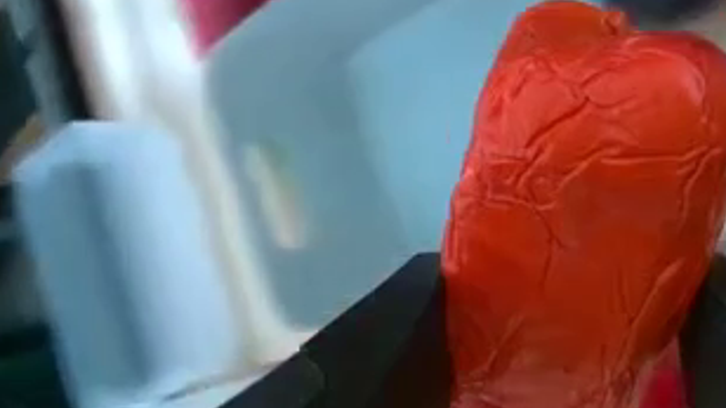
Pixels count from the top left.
**What's the camera's distance to the crinkled red pepper at (588, 237)? Roughly is fine.**
0.09 metres

**Depth estimate for the surface at (378, 130), please. Roughly is fine.**
0.41 metres

**Need depth of the surface at (22, 402) from the camera. Roughly is fine.**
2.72 metres

**In terms of depth, which comes first from the camera: the surface at (182, 260) or the surface at (423, 123)?**
the surface at (423, 123)

**Along the viewing direction, how far away is the surface at (715, 385)? Roughly is fine.**
0.08 metres

**Find the distance between the surface at (182, 260) and the crinkled red pepper at (588, 237). Roughly is fine.**
0.52 metres

**How far are the surface at (423, 123) and the surface at (378, 130) from each other? Roughly is fine.**
0.03 metres

